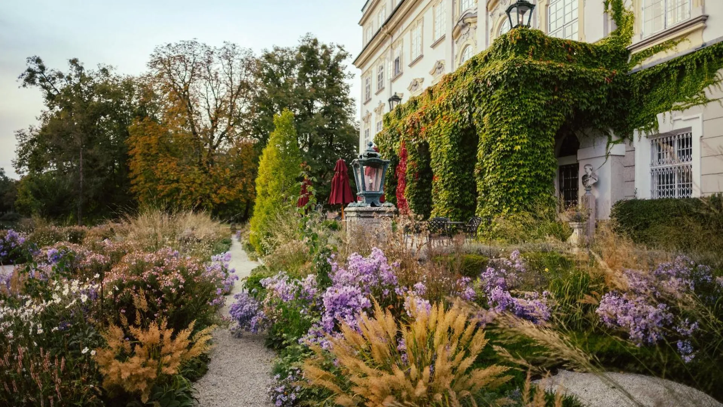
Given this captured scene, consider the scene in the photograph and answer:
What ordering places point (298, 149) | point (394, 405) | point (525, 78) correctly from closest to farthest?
1. point (394, 405)
2. point (525, 78)
3. point (298, 149)

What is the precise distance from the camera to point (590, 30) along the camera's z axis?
9844mm

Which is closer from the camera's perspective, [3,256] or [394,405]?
[394,405]

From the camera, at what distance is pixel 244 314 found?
4656mm

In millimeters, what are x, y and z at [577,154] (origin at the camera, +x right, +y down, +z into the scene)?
(5586, -1259, 10359)

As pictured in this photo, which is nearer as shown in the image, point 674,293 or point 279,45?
point 674,293

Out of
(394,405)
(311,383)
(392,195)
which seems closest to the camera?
(394,405)

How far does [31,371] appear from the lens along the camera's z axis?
7.84ft

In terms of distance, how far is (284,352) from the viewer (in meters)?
3.80

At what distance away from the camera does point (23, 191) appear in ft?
70.0

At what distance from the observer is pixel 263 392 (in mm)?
3266

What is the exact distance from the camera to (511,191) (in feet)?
29.2

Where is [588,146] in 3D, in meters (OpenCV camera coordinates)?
(5.69, -1.44, 10.09)

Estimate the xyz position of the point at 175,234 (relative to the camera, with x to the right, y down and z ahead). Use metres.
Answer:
(-4.23, 0.71, 9.13)

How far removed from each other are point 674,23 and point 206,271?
994 centimetres

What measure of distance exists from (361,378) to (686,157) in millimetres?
9378

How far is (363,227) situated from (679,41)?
7.76m

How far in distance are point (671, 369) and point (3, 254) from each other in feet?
26.9

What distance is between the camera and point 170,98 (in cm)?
2370

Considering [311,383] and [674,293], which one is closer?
[674,293]

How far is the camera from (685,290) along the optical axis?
3.07m

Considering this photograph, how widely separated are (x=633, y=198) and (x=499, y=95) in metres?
3.81

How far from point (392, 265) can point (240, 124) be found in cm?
2484
